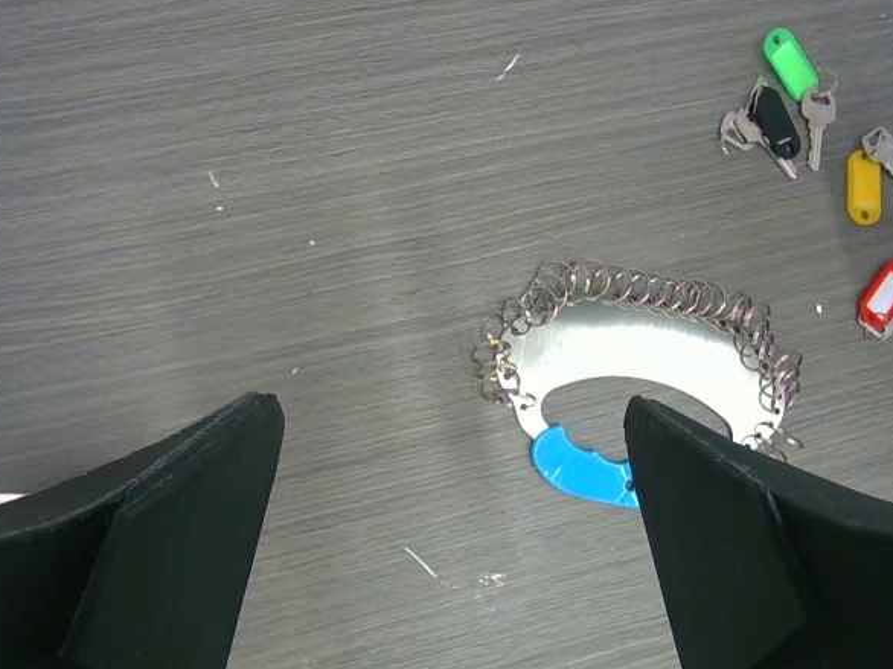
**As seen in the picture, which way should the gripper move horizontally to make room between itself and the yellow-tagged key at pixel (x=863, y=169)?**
Left

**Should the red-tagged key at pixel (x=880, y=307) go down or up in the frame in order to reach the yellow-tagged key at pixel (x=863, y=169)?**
Up

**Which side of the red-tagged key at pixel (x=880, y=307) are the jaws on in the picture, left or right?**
Left

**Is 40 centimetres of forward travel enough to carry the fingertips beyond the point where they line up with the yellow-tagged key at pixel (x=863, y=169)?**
Yep

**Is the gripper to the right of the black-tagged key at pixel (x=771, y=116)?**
Nope

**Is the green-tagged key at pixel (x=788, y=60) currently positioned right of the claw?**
Yep

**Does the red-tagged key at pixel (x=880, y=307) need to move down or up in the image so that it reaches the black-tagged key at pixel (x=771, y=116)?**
Up

